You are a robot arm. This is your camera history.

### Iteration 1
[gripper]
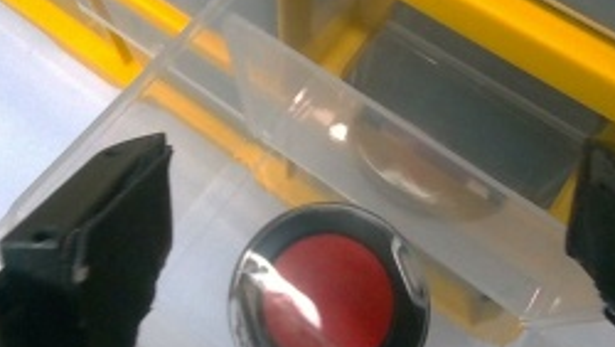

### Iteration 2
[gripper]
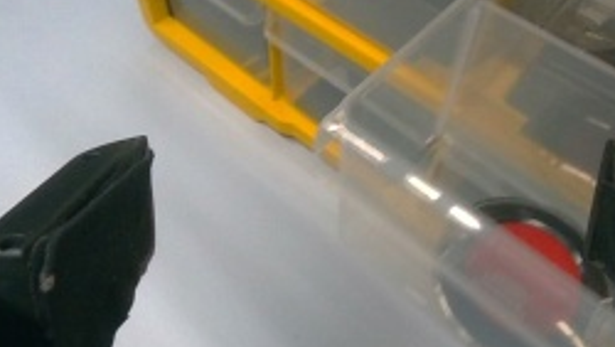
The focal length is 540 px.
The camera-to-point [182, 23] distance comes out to 40 cm.
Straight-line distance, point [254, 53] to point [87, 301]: 29 cm.
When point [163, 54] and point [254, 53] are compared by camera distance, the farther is point [163, 54].
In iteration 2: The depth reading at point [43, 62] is 42 cm.
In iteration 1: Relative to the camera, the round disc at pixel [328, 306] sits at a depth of 17 cm.
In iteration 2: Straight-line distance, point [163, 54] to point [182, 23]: 3 cm.
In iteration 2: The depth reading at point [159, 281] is 32 cm.
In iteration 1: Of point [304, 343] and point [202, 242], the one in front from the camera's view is point [304, 343].
